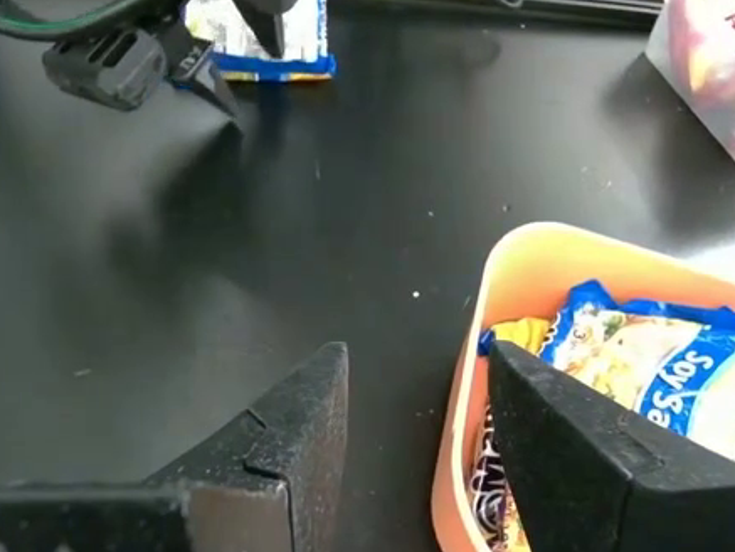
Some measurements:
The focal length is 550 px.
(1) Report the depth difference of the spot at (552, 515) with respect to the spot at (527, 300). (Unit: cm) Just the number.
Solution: -17
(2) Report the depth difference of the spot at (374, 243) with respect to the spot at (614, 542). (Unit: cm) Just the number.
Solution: 25
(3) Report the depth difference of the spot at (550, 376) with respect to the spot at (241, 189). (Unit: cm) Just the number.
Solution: -23
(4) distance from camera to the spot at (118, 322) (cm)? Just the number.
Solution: 26
